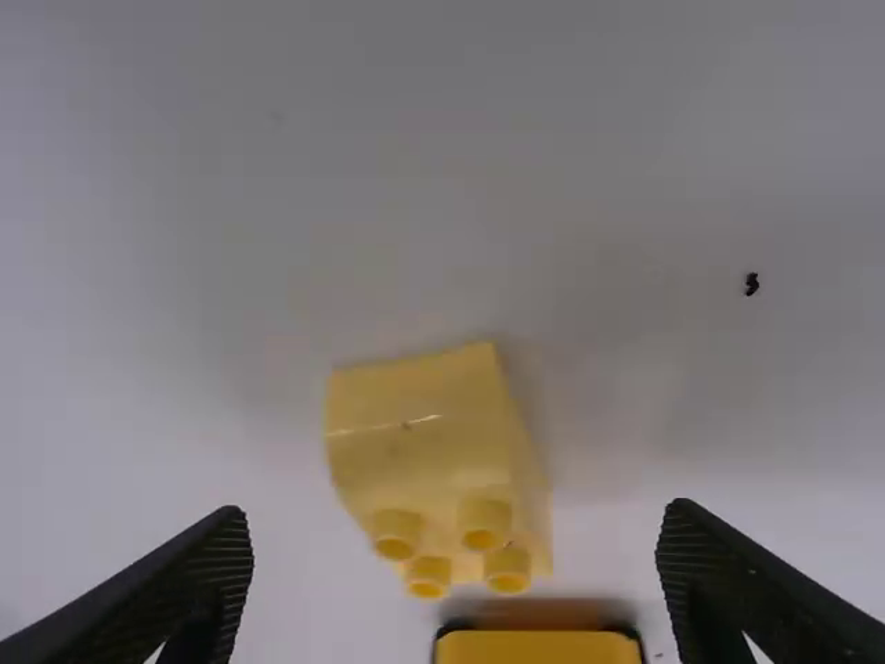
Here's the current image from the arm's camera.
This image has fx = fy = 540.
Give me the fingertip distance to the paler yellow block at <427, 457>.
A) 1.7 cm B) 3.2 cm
A
